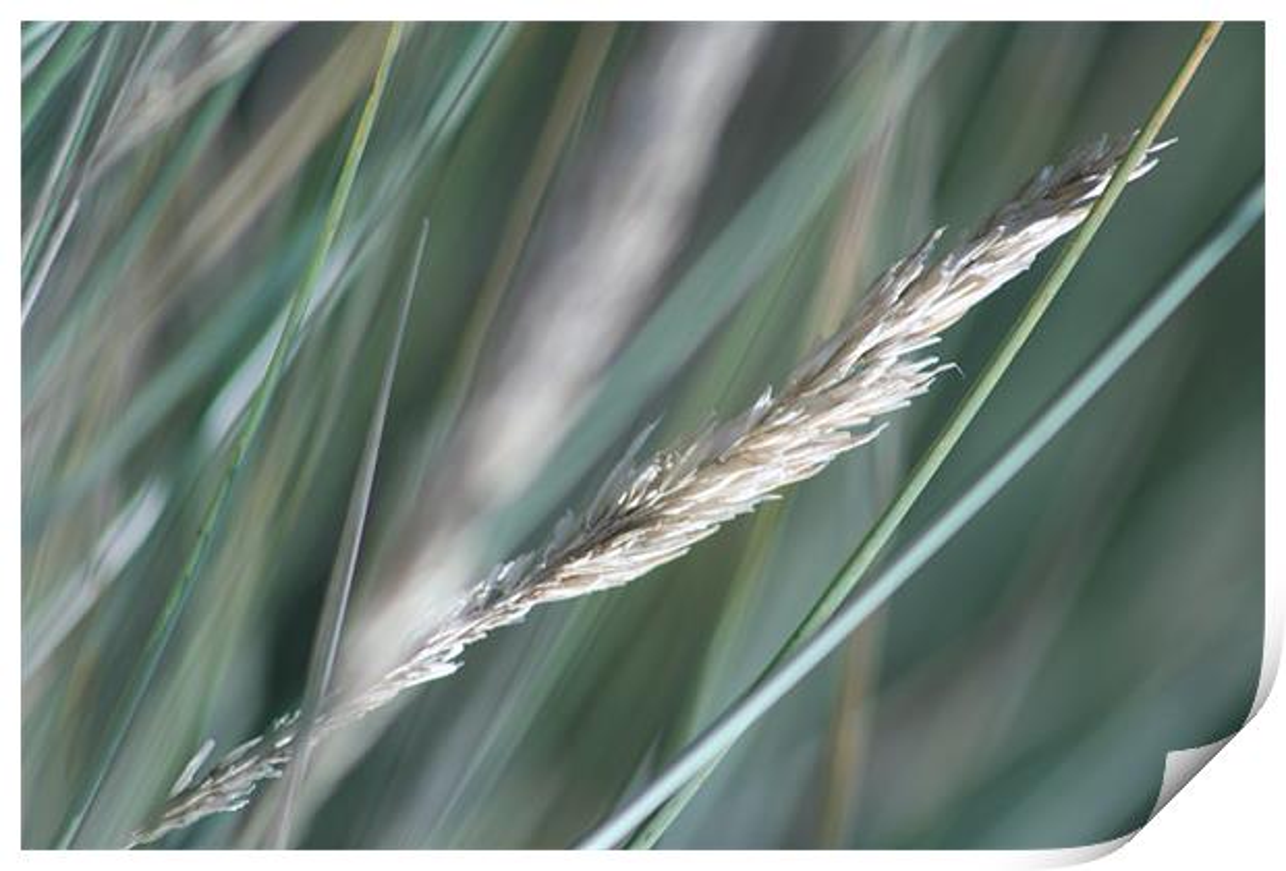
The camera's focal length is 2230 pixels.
Compute the depth of the feathery grass floret at (712, 461) in camera coordinates.

28.1 cm

